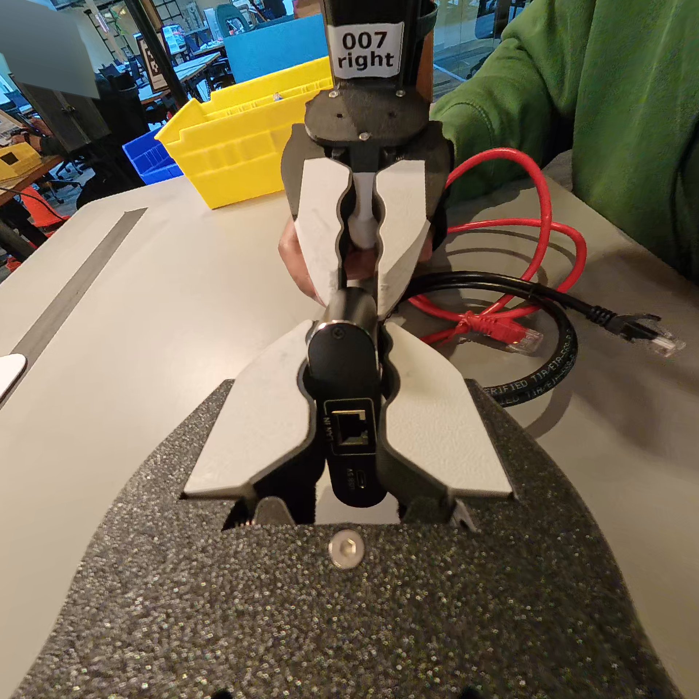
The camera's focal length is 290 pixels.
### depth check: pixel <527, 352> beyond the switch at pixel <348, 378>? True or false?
True.

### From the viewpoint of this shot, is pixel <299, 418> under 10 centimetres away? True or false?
True.

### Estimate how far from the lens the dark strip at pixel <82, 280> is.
39.5 centimetres.

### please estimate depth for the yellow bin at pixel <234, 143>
38.4 centimetres.

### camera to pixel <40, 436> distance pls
23.7 centimetres.

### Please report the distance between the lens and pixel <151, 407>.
23.2 centimetres.

